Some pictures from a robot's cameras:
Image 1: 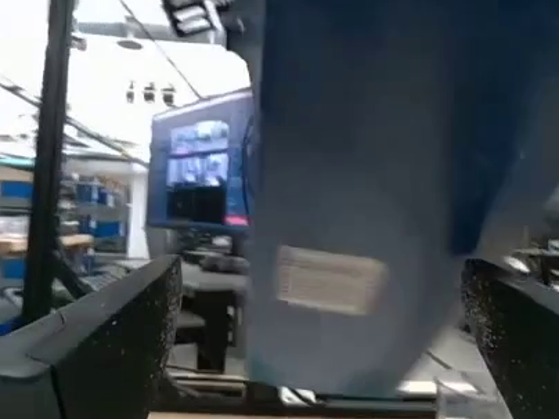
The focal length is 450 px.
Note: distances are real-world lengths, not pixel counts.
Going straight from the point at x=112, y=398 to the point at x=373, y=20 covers 3 inches.
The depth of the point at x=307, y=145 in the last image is 4 inches.
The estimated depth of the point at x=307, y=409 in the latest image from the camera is 30 inches.
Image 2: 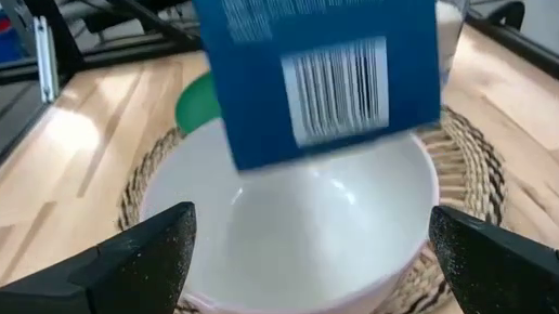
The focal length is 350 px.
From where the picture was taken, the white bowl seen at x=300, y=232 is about 11 inches away.
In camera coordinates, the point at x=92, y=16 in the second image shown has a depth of 33 inches.
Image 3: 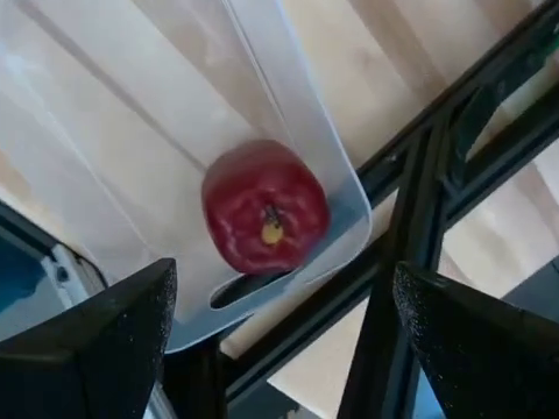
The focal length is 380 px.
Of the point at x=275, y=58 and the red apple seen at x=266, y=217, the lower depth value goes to the red apple seen at x=266, y=217.
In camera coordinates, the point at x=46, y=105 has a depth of 8 inches.
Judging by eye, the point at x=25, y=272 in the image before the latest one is 12 inches from the camera.
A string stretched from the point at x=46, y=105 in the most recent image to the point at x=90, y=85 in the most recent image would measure 1 inch.
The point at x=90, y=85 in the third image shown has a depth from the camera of 8 inches.
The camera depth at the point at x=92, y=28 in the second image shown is 33 inches.
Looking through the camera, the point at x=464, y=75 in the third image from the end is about 3 inches away.
